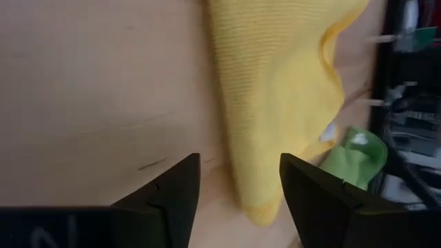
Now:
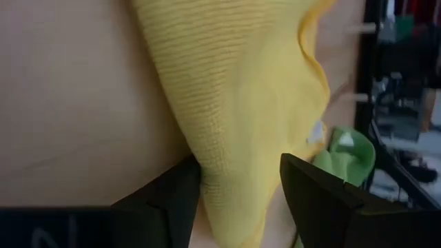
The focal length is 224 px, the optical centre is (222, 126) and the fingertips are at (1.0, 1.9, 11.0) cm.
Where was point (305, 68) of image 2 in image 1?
[323, 74]
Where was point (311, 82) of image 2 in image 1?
[327, 87]
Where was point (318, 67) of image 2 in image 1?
[334, 73]
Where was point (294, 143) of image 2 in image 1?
[309, 140]
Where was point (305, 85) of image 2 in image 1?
[322, 89]
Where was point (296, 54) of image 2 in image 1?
[316, 63]
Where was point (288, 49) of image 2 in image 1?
[310, 58]
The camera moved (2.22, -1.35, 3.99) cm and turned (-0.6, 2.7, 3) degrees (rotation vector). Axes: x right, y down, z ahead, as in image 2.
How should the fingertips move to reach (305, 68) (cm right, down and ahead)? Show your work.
In image 1: (323, 74)
Lens distortion: small
Without the rotation = (323, 74) rotated by (0.6, -2.7, -3) degrees = (308, 68)
Shift in x = 308 - 305 = 3 px, too small to triangulate
Depth ≈ 16.3 cm
Right of the camera = (x - centre x) × depth / focal length = (305 - 222) × 16.3 / 224 = 6.0 cm
Down from the camera = (y - centre y) × depth / focal length = (68 - 126) × 16.3 / 224 = -4.2 cm
Offset = (right, down, depth) - fingertips = (6.0, -4.2, 16.3) - (1.0, 1.9, 11.0) = (5.0, -6.1, 5.3) cm
Is that point where the fingertips would close? no
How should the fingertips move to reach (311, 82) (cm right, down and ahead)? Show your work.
In image 1: (327, 87)
Lens distortion: small
Without the rotation = (327, 87) rotated by (0.6, -2.7, -3) degrees = (312, 80)
Shift in y = 80 - 82 = -2 px, too small to triangulate
Depth ≈ 17.0 cm
Right of the camera = (x - centre x) × depth / focal length = (311 - 222) × 17.0 / 224 = 6.8 cm
Down from the camera = (y - centre y) × depth / focal length = (82 - 126) × 17.0 / 224 = -3.3 cm
Offset = (right, down, depth) - fingertips = (6.8, -3.3, 17.0) - (1.0, 1.9, 11.0) = (5.8, -5.2, 6.0) cm
Is that point where the fingertips would close? no
